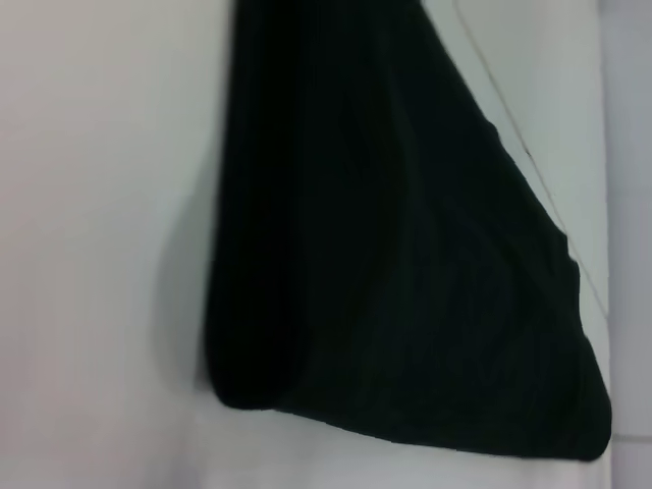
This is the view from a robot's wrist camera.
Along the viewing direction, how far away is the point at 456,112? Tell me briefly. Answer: Seen from the camera, the point at 456,112 lies at a depth of 38.0cm.
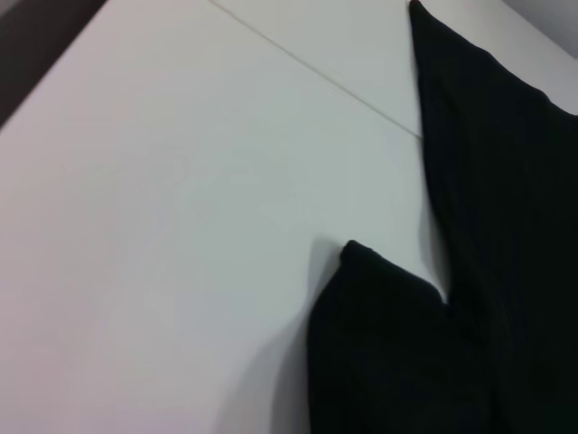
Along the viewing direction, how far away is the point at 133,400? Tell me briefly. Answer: Seen from the camera, the point at 133,400 lies at a depth of 19.8cm.
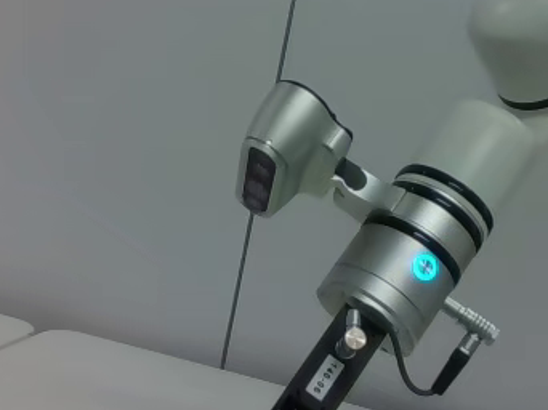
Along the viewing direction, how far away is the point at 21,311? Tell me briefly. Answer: Seen from the camera, the point at 21,311 lies at a depth of 92.4cm.
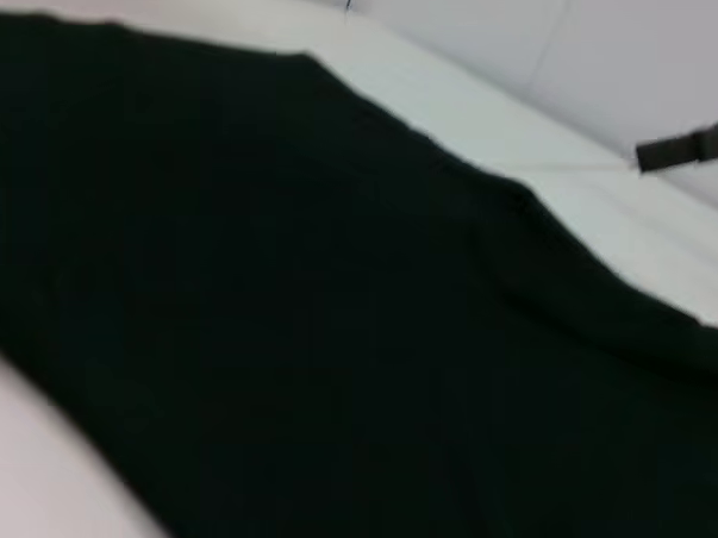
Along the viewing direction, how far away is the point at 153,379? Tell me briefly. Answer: Seen from the camera, the point at 153,379 lies at a depth of 29.9cm.
